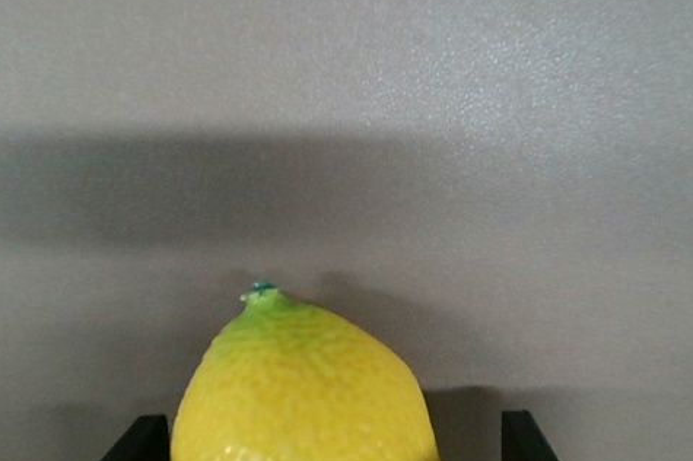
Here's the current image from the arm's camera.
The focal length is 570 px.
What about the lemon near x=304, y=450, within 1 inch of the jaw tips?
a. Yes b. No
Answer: b
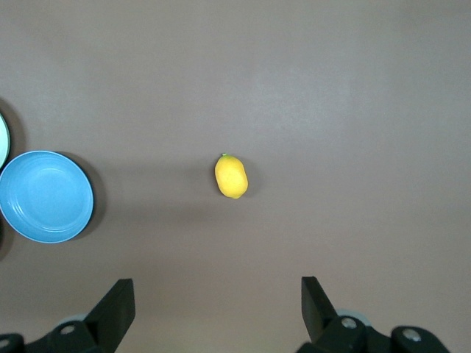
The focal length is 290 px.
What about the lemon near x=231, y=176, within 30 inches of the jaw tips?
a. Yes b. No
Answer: a
